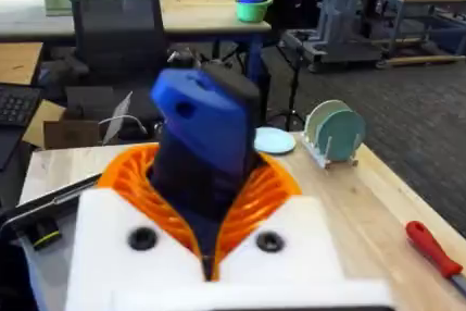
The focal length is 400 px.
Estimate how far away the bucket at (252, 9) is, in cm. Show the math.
Real span ≈ 14.6 cm
Edges: (237, 9), (266, 9)
Span in pixels = 266 − 237 = 29 px
Depth = focal length × real span / span in pixels = 400 × 14.6 / 29 = 201.4 cm
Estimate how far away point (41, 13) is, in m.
2.350
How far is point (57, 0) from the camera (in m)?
2.351
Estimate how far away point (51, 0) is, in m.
2.352
